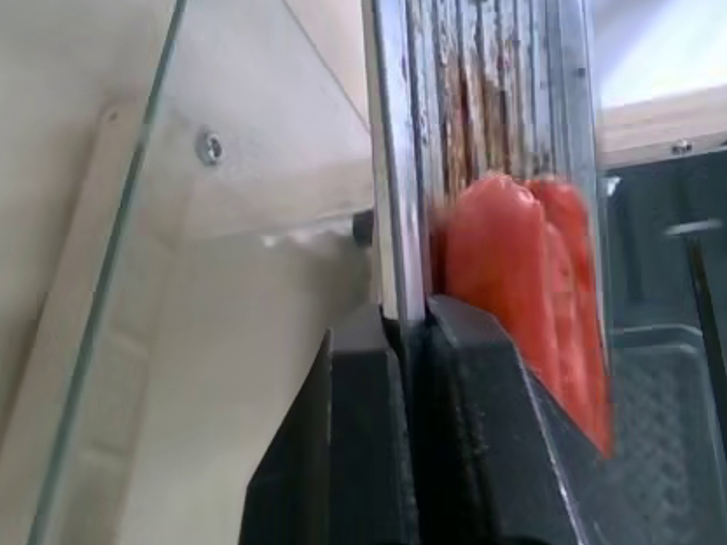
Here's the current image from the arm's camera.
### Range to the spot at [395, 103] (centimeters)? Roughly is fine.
Approximately 9cm.

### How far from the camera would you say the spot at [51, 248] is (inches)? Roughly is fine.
It's about 7in away.

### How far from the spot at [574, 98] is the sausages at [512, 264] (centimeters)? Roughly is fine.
I get 10cm.

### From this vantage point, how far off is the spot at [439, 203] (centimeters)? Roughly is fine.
Somewhere near 11cm.

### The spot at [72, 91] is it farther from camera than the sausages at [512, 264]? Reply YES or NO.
YES

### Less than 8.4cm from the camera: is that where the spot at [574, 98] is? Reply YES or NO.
NO

